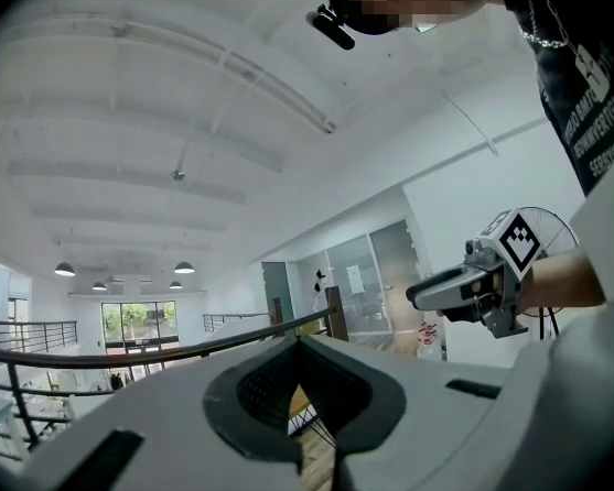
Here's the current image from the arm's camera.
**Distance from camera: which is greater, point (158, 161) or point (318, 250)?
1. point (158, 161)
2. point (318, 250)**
2

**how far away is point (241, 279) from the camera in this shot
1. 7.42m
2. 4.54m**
2

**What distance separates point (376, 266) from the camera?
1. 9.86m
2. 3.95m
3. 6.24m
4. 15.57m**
2

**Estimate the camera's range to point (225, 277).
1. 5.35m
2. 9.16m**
1

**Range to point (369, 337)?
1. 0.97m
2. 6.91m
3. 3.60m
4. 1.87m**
3

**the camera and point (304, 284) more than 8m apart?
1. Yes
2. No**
2

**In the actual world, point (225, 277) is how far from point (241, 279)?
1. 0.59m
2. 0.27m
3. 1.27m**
3

